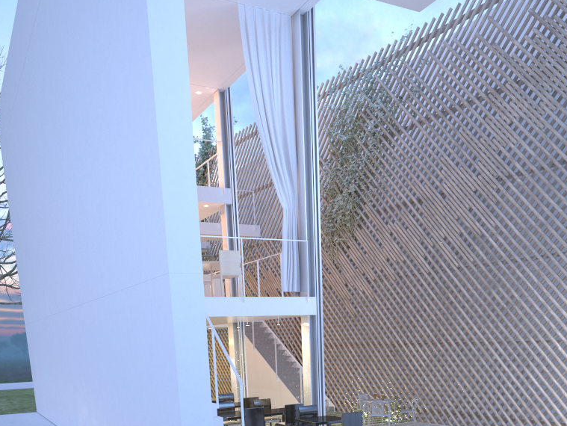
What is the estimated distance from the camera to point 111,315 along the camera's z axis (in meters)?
4.72

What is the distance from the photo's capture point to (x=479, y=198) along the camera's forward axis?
22.3 ft

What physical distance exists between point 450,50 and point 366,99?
4.13ft

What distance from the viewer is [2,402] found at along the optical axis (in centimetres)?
1195

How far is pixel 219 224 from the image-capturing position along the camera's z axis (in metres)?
9.97

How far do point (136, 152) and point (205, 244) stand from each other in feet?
25.3

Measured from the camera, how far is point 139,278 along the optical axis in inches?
158

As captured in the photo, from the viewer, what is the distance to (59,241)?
21.5ft

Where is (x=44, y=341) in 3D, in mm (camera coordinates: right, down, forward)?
(-3138, 1567, 8212)

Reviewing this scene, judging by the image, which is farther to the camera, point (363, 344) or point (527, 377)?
point (363, 344)

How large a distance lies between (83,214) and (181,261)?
85.4 inches

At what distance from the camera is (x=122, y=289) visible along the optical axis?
14.5 feet

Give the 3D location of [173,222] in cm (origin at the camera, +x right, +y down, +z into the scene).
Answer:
(-58, 5, 356)

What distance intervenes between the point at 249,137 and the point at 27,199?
3605 millimetres

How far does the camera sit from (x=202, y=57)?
7289 millimetres

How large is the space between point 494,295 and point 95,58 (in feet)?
13.3

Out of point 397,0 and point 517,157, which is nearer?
point 397,0

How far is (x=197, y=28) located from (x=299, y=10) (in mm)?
945

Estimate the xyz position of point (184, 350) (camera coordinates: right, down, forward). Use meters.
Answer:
(-0.55, 0.70, 3.44)

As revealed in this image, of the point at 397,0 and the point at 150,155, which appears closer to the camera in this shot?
the point at 150,155

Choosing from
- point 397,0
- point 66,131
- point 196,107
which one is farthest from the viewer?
point 196,107

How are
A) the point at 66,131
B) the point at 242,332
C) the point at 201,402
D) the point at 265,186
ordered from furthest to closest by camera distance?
the point at 265,186 → the point at 242,332 → the point at 66,131 → the point at 201,402

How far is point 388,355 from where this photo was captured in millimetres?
7641
